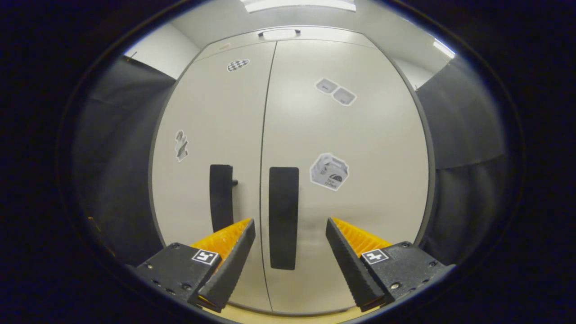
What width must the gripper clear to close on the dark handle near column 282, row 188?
2.9 centimetres
